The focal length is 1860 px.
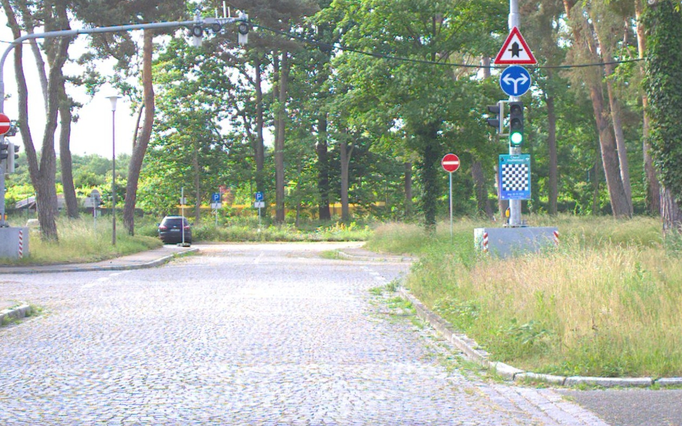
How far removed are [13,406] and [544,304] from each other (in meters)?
7.28

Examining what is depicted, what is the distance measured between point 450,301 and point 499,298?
5.25 meters

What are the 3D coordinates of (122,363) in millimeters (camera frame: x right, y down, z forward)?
(-2144, 1471, 18226)

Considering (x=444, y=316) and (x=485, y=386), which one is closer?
(x=485, y=386)

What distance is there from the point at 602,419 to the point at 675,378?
2.81 metres

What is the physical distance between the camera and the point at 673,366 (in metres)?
16.6

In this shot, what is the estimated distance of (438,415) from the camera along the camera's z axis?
13690mm

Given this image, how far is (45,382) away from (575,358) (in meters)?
5.07

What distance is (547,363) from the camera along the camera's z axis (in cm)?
1796

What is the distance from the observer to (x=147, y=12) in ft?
192

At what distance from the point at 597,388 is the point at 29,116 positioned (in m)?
37.9

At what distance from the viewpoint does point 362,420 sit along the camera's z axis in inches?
521

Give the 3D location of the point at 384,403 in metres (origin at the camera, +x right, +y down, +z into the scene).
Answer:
(0.33, 1.47, 14.38)

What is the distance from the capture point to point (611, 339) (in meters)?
17.3

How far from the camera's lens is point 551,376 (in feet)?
56.6

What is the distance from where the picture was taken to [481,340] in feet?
70.3

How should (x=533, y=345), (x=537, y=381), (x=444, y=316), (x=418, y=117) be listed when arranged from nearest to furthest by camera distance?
(x=537, y=381) < (x=533, y=345) < (x=444, y=316) < (x=418, y=117)

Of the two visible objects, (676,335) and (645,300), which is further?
(645,300)

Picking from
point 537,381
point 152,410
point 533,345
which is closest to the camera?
point 152,410

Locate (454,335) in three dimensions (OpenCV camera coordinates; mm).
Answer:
(1451, 1561, 23844)

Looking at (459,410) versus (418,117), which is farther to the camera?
(418,117)

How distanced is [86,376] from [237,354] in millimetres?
2659

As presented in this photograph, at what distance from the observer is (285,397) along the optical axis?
1476cm
